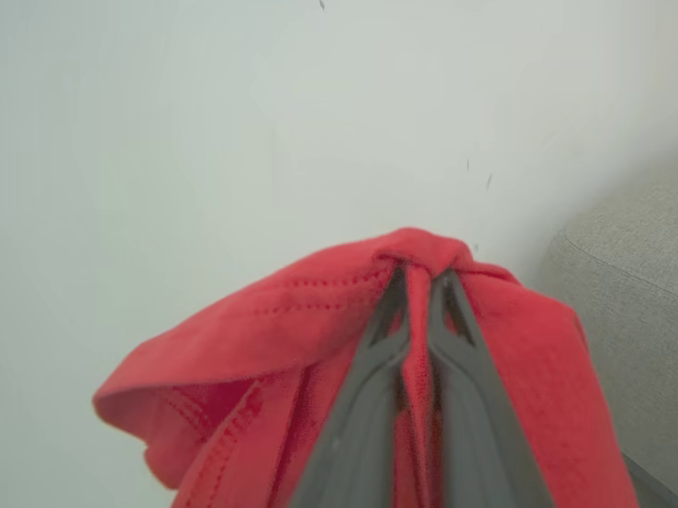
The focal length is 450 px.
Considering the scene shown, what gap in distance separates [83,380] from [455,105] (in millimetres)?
486

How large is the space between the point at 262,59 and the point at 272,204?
136 millimetres

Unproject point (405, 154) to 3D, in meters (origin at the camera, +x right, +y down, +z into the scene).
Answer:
(0.080, -0.116, 0.510)

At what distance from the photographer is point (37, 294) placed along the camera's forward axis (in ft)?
1.381

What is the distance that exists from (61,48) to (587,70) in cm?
60.0

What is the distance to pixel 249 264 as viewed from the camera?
0.485m

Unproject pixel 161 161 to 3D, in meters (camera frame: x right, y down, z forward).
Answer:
(-0.153, -0.081, 0.420)

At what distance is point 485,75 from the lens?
1.685 ft

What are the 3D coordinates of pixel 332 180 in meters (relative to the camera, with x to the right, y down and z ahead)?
(-0.004, -0.080, 0.487)

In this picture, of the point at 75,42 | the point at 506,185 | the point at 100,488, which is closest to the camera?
the point at 75,42

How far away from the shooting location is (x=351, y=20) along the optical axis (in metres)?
0.436

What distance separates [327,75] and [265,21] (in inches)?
2.84

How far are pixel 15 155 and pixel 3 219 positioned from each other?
0.053 m

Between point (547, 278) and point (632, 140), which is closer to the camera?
point (547, 278)

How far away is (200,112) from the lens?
0.417 m

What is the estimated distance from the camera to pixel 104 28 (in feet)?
1.217

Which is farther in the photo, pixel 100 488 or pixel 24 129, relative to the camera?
pixel 100 488

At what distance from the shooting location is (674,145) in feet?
2.331

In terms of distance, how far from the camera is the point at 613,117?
62.4 cm

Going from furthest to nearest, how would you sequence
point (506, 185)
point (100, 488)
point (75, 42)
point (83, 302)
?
point (506, 185) → point (100, 488) → point (83, 302) → point (75, 42)

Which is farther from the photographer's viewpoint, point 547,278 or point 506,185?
point 506,185

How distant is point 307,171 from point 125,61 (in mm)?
178

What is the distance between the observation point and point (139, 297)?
45.5 cm
